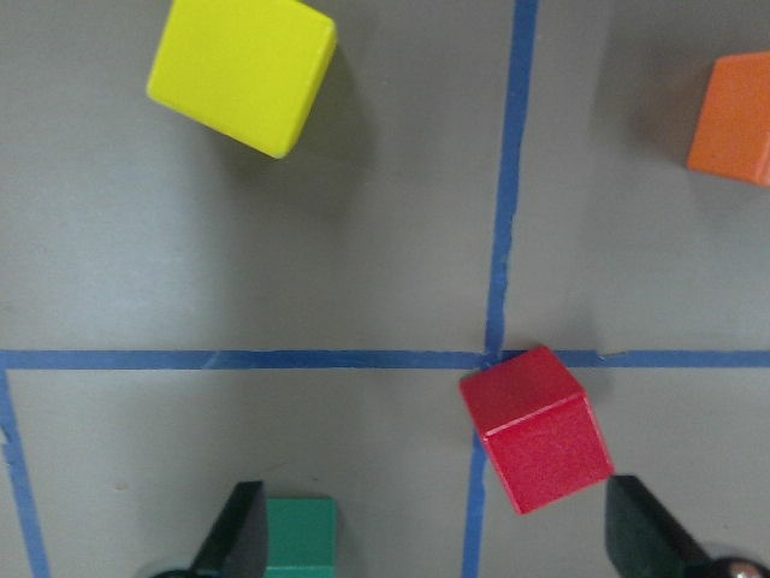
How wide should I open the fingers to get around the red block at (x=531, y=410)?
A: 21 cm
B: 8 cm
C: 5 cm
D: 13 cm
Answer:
C
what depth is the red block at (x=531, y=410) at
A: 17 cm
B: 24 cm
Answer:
B
